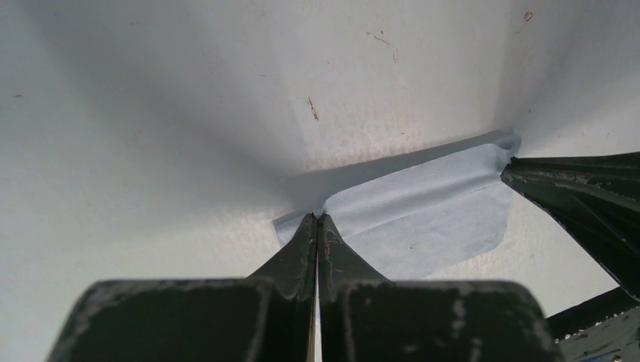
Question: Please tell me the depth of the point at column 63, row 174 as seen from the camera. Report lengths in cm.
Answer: 12.1 centimetres from the camera.

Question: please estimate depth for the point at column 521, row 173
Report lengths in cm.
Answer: The camera is 15.9 centimetres from the point at column 521, row 173.

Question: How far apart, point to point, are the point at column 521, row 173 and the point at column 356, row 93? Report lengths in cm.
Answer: roughly 9.2 centimetres

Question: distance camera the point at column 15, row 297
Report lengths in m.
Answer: Its depth is about 0.139 metres.

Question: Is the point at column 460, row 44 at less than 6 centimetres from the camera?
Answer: no

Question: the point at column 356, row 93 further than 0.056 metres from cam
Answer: yes

